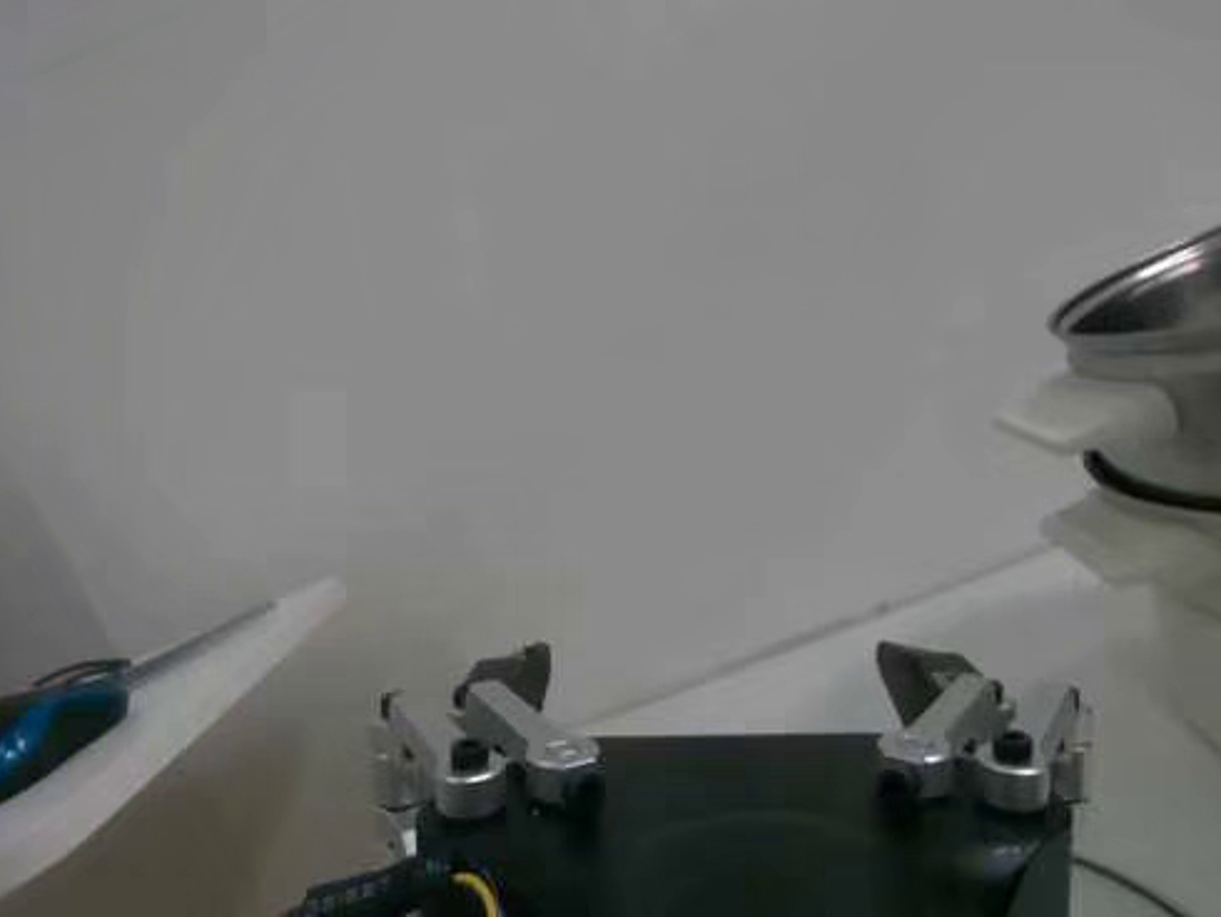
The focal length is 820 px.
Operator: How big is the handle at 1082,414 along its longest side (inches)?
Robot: 2.9
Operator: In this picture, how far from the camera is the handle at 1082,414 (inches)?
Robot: 12.8
